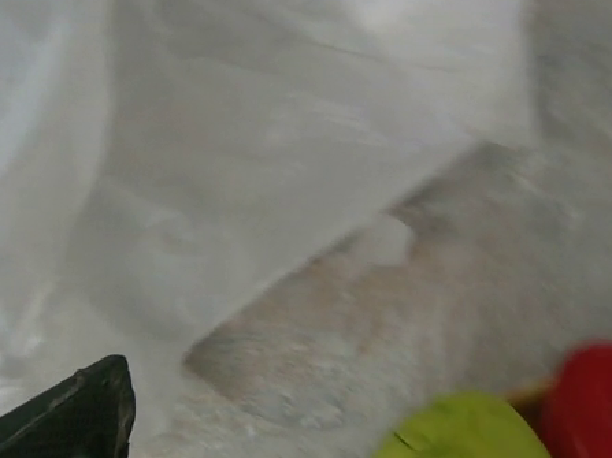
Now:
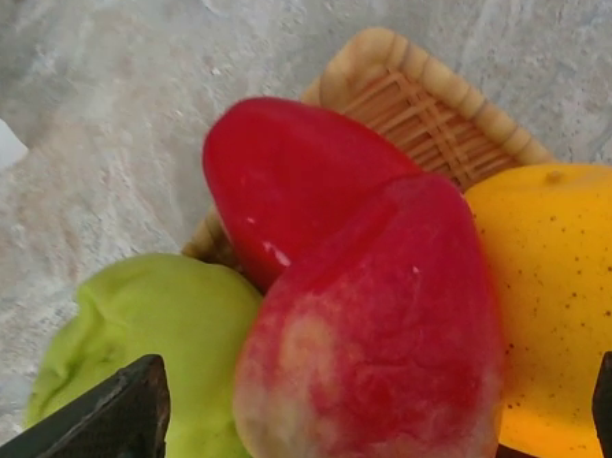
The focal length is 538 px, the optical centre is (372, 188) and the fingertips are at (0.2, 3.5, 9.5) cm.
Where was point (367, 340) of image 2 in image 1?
out of view
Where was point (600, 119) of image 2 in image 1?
out of view
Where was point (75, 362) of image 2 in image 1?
[447, 444]
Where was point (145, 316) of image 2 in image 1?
[501, 446]
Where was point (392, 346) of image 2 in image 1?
out of view
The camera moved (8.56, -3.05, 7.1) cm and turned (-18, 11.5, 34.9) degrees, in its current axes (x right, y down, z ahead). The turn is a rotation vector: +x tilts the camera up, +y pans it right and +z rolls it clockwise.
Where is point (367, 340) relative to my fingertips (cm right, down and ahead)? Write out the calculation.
Match in image 1: out of view, so can't triangulate
Estimated depth ≈ 9.8 cm
Right of the camera = (x - centre x) * depth / focal length = (367 - 372) * 9.8 / 538 = -0.1 cm
Down from the camera = (y - centre y) * depth / focal length = (340 - 188) * 9.8 / 538 = 2.8 cm
From the fingertips = (right, down, depth) - fingertips = (-0.1, 2.8, 9.8) - (0.2, 3.5, 9.5) = (-0.3, -0.7, 0.3) cm
If I closed now, would that point be between the fingertips? maybe
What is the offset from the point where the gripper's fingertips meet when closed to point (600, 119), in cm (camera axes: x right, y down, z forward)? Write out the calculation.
Match in image 1: out of view, so can't triangulate
Estimated depth ≈ 20.4 cm
Right of the camera = (x - centre x) * depth / focal length = (600 - 372) * 20.4 / 538 = 8.6 cm
Down from the camera = (y - centre y) * depth / focal length = (119 - 188) * 20.4 / 538 = -2.6 cm
From the fingertips = (right, down, depth) - fingertips = (8.6, -2.6, 20.4) - (0.2, 3.5, 9.5) = (8.4, -6.1, 10.9) cm
If I closed now, would that point be between the fingertips? no
